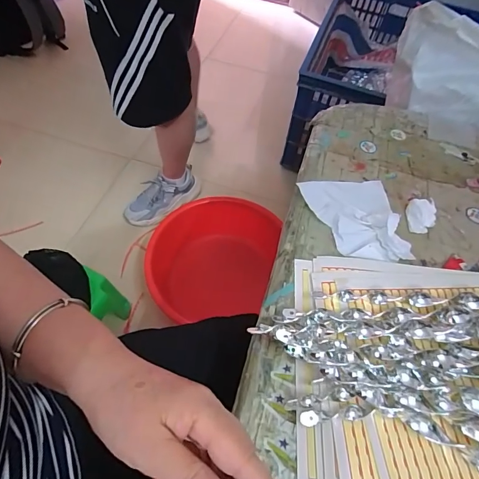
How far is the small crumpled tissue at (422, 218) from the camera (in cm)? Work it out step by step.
Edge pixels: (421, 198), (421, 234)
True span ≈ 4.7 cm
Span in the image = 234 − 198 = 36 px
Focal length ≈ 350 px
Distance = focal length × true span ÷ span in the image = 350 × 4.7 ÷ 36 = 45.7 cm
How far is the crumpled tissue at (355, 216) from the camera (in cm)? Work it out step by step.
Edge pixels: (297, 183), (414, 258)
True span ≈ 17.6 cm
Span in the image = √((414 − 297)² + (258 − 183)²) = 139 px
Distance = focal length × true span ÷ span in the image = 350 × 17.6 ÷ 139 = 44.3 cm
